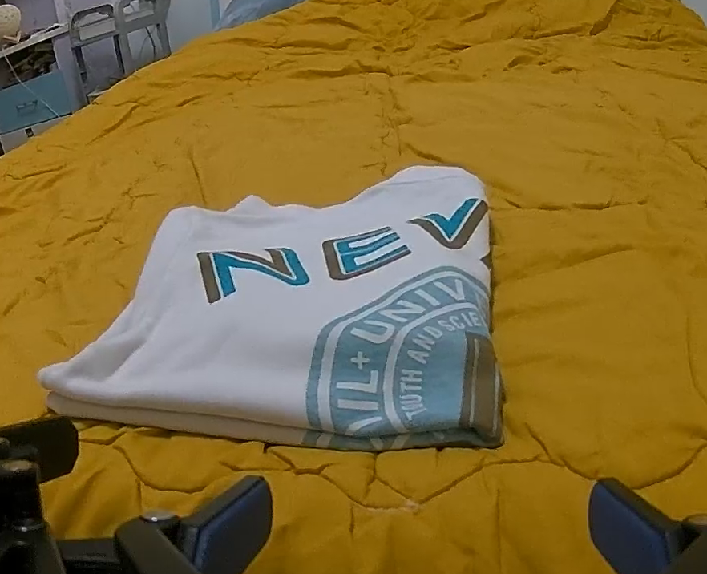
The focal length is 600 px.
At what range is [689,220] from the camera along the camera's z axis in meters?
0.46

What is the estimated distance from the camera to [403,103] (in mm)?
924

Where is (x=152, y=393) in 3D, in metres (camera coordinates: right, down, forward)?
(-0.109, 0.055, 0.308)

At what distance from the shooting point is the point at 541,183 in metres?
0.58

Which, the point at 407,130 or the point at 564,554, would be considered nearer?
the point at 564,554

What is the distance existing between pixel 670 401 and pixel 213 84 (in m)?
1.29

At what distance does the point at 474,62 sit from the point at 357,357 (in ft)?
3.32

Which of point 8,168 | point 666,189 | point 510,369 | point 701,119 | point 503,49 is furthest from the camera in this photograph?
point 503,49

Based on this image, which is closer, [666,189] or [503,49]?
[666,189]

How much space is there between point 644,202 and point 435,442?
1.204ft

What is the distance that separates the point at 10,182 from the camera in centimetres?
92.0

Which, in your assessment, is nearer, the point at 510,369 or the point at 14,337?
the point at 510,369

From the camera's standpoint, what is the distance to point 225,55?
4.741ft

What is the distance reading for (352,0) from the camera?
64.13 inches

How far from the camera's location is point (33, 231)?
696 millimetres

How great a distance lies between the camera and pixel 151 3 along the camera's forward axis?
2.06 meters

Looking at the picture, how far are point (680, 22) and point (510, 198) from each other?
4.267ft

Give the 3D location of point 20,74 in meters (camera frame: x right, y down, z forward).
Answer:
(-1.393, -0.895, 2.093)

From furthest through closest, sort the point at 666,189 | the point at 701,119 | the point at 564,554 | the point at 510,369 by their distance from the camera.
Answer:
1. the point at 701,119
2. the point at 666,189
3. the point at 510,369
4. the point at 564,554

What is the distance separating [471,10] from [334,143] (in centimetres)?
97.3

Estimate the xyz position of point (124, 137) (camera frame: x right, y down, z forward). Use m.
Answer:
(-0.439, -0.288, 1.061)

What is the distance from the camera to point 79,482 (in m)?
0.27

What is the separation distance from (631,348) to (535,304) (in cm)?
7.6
